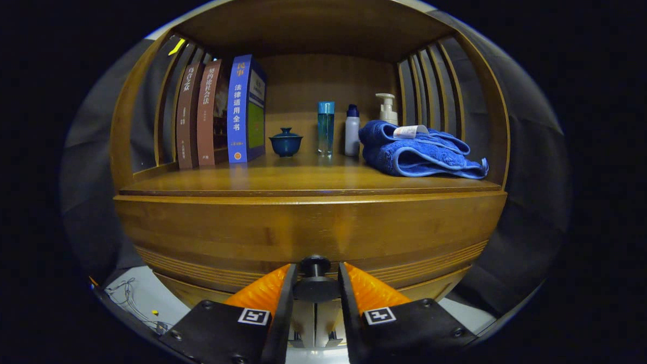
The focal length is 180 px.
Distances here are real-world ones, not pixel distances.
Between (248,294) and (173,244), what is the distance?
0.12 metres

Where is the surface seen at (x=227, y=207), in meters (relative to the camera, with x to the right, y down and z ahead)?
(-0.070, 0.020, 0.116)

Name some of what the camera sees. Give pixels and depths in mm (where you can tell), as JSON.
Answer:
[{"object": "pump bottle", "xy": [387, 108], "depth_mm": 368}, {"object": "countertop", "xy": [293, 181]}, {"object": "white bottle", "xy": [352, 131], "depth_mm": 376}, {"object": "teal bottle", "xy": [325, 127], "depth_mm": 366}, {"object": "small dark blue lidded cup", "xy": [286, 142], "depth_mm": 341}, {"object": "folded blue towel", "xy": [420, 154], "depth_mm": 179}]

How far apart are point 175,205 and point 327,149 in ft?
1.05

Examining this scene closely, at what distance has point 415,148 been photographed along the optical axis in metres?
0.18

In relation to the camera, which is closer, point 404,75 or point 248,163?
point 248,163

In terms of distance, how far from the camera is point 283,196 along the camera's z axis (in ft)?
0.43

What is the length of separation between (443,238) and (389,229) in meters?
0.07

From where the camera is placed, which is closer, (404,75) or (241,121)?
(241,121)

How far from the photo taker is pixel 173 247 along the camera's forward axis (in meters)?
0.12

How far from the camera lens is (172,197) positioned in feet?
0.39

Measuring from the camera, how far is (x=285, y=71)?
40.0 centimetres

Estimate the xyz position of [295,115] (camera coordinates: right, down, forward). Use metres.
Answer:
(-0.071, -0.203, 0.436)

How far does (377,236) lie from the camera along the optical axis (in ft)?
0.44

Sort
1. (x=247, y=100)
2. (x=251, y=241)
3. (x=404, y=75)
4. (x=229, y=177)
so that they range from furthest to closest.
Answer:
1. (x=404, y=75)
2. (x=247, y=100)
3. (x=229, y=177)
4. (x=251, y=241)

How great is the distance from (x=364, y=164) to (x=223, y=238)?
8.80 inches

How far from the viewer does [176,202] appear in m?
0.11

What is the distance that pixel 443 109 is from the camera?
0.27 metres
